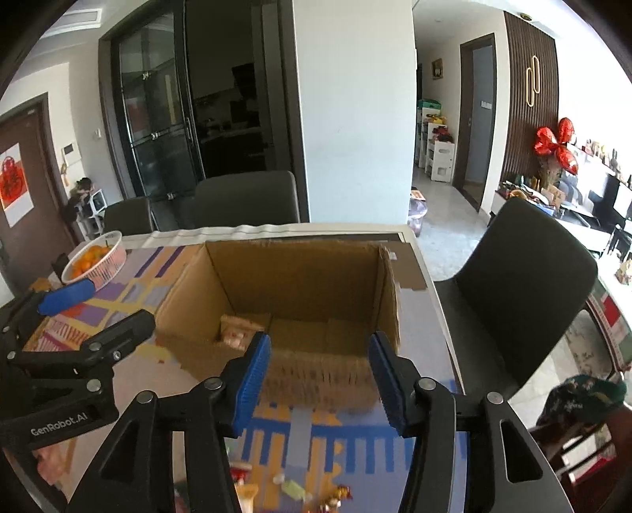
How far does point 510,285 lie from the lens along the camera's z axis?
1.633ft

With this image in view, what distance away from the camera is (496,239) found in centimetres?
55.4

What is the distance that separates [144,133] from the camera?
124.3 centimetres

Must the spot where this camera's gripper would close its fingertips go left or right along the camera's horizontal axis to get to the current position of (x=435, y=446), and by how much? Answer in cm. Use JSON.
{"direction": "right", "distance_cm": 3.0}

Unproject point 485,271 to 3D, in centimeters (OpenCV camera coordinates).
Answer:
(48.5, -0.1, 59.5)

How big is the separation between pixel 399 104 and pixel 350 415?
1305 millimetres

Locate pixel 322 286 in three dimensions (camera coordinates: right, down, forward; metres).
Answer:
(0.004, 0.019, 0.319)

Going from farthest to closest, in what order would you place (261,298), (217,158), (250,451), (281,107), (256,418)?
(217,158)
(281,107)
(261,298)
(256,418)
(250,451)

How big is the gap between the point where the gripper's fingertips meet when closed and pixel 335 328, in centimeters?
23.0

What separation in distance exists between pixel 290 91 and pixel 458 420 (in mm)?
1356

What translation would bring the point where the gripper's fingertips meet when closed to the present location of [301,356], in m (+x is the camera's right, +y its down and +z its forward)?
(-0.015, 0.025, 0.042)

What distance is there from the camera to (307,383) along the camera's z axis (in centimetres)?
20.1

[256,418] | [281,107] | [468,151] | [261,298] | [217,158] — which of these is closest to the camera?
[256,418]

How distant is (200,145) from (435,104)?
3521mm

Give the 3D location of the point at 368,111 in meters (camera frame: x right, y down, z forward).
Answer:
(0.249, -0.817, 1.027)

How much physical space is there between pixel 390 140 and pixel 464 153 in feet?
7.85

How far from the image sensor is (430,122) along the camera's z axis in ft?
9.35

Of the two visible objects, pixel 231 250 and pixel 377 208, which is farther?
pixel 377 208

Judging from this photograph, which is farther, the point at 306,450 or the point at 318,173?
the point at 318,173

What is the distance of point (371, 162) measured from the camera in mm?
1208

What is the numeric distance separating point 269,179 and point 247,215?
0.440 ft

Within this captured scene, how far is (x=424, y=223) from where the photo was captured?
2.12 m

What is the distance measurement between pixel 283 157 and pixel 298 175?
0.807 ft

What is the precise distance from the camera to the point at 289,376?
195 mm

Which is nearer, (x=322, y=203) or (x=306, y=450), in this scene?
(x=306, y=450)

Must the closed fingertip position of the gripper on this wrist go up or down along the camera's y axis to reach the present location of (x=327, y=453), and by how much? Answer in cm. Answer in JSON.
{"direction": "down", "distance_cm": 17.4}

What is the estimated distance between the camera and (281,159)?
144.2cm
